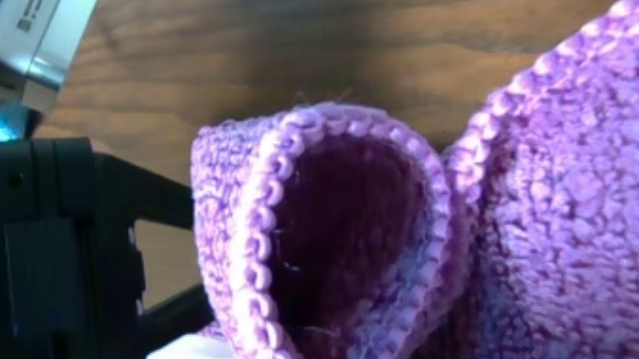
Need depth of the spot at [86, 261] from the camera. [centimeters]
16.1 centimeters
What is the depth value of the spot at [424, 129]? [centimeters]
20.0 centimeters
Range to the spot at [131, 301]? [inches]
6.7 inches
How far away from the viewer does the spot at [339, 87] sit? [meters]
0.227 meters
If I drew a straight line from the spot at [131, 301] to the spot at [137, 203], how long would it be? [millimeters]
28 millimeters
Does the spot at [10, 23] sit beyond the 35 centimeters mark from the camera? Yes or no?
No
